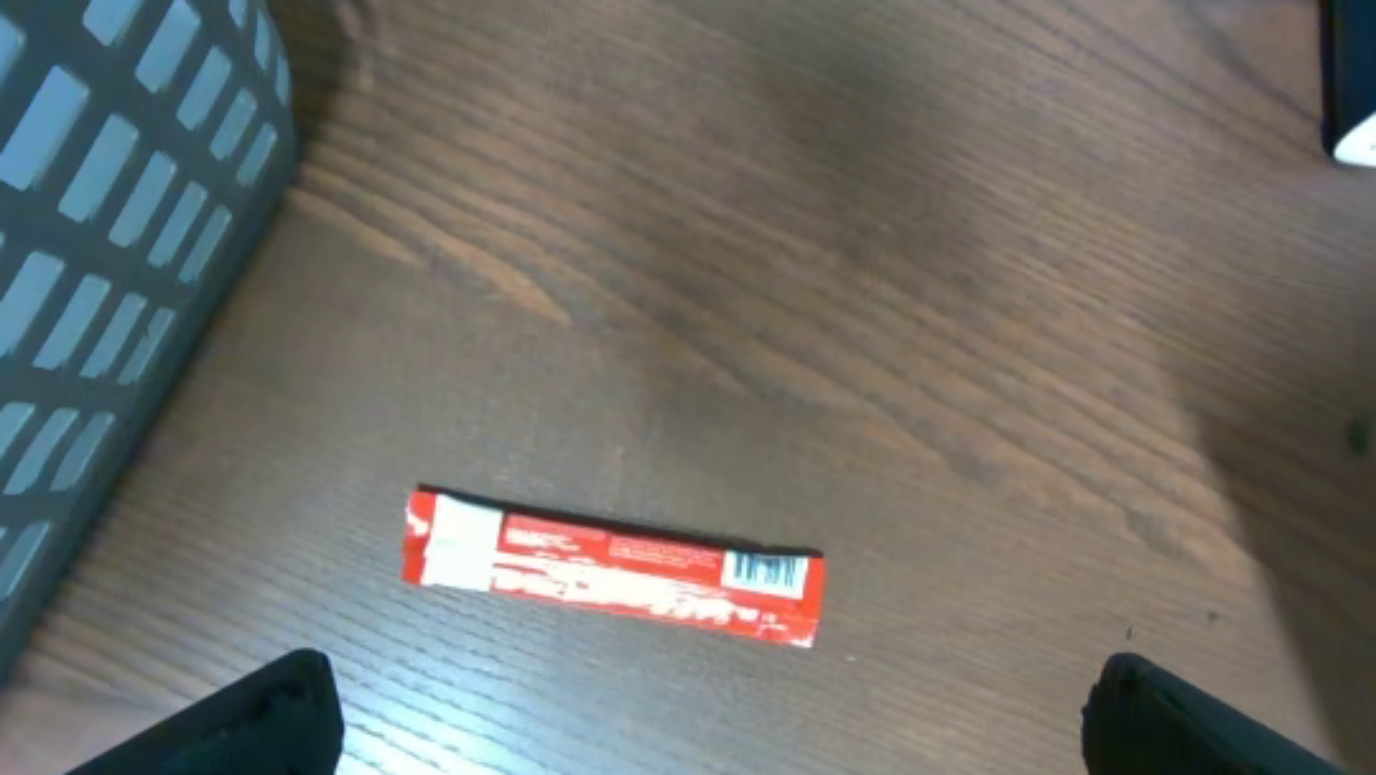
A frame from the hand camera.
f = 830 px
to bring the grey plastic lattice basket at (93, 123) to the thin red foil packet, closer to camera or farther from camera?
Farther
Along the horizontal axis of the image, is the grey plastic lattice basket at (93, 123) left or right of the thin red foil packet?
Left
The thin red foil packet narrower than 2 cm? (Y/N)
N
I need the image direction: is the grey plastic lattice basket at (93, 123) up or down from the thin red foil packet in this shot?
Up
